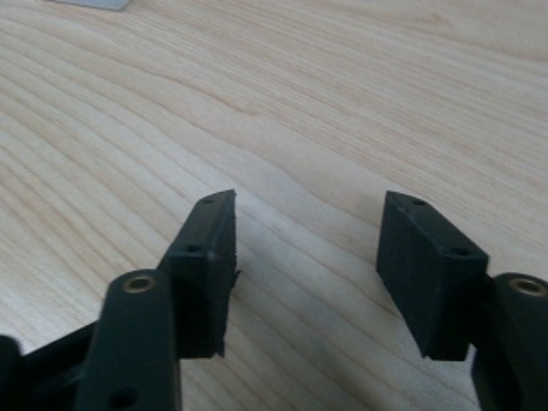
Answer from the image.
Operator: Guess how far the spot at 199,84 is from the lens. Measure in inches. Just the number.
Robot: 6.0
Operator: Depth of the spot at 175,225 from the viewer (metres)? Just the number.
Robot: 0.119
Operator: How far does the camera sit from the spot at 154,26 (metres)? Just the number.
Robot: 0.174
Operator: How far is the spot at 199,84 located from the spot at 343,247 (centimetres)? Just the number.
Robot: 9.0
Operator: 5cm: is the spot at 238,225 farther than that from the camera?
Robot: yep
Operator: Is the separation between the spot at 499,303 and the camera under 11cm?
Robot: yep
